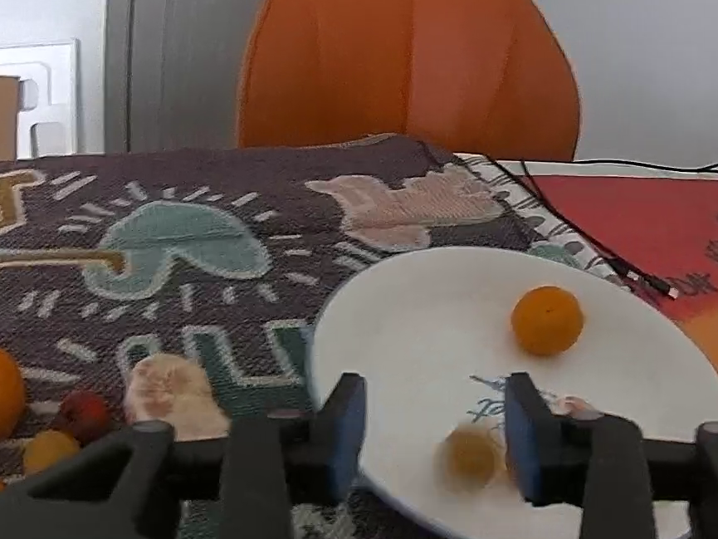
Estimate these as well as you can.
Is a right pan the correct fix for the small orange fruit at (549, 317) being off-centre?
yes

After turning this image 90 degrees to the left, is the small orange fruit at (549, 317) in the bottom or top half?
top

